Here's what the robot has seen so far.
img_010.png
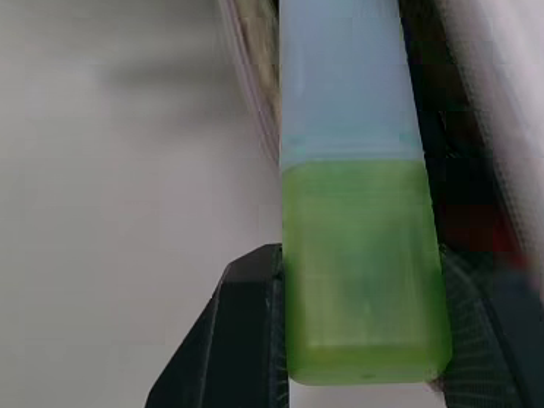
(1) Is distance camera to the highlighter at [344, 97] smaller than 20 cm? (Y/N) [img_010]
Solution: Y
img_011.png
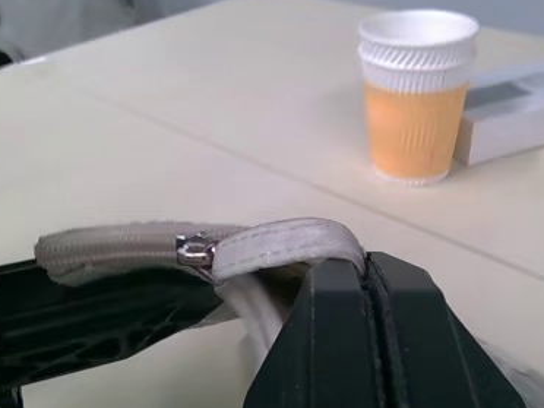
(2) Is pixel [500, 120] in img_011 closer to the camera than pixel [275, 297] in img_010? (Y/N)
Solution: N
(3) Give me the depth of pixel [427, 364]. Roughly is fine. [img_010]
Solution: 8 cm
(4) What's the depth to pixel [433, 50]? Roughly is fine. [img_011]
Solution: 34 cm
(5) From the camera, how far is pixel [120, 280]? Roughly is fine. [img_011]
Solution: 15 cm
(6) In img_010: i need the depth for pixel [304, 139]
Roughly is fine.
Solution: 10 cm
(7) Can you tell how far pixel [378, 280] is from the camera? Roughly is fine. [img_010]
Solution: 8 cm
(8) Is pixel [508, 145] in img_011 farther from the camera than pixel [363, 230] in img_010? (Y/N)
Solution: Y
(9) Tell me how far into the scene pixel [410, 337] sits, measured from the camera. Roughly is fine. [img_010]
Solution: 8 cm
